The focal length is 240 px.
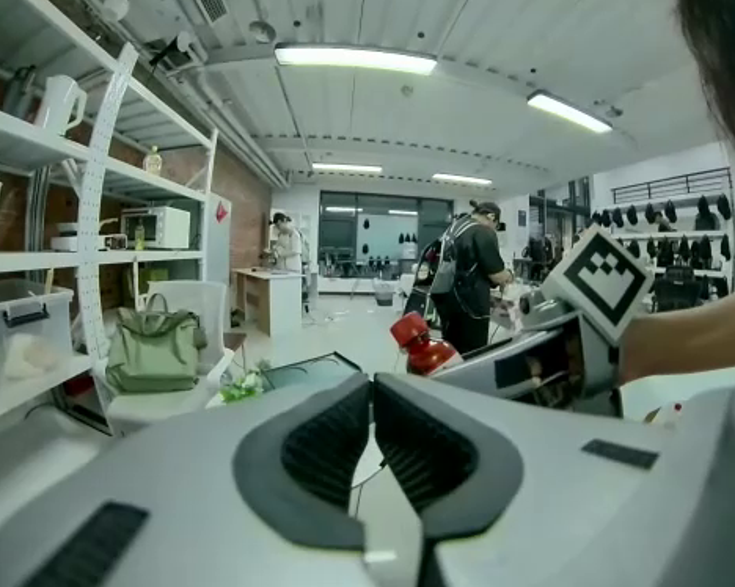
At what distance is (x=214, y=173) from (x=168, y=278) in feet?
5.75

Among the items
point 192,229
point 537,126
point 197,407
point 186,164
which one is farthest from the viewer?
point 537,126

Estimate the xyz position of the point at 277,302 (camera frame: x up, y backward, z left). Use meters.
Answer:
(-0.115, -2.681, 1.051)

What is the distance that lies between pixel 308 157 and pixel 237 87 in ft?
6.16

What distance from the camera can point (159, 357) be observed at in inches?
33.36

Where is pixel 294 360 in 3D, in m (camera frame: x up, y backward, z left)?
(-0.643, -2.194, 0.687)

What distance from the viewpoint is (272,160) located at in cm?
370.2

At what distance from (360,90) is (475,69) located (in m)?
1.21

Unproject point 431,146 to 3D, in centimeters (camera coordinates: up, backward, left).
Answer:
(236.8, -332.2, -104.6)

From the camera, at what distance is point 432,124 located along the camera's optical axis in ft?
8.64

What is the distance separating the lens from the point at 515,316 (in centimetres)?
130.1

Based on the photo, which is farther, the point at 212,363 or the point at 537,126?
the point at 537,126

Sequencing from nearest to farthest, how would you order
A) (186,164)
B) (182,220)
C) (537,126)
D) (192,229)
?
1. (182,220)
2. (192,229)
3. (186,164)
4. (537,126)

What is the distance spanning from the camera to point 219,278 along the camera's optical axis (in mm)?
1899

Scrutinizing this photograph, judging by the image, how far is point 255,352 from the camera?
7.375 ft

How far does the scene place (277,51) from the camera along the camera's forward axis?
3.473ft

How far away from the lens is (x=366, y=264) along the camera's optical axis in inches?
171.66

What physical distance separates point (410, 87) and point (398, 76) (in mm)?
220

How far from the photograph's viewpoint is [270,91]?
1.97m

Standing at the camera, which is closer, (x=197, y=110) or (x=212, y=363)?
(x=212, y=363)

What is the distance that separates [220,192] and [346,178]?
2.28 meters

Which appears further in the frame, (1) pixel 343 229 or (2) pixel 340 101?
(1) pixel 343 229

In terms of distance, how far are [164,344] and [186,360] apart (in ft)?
0.45
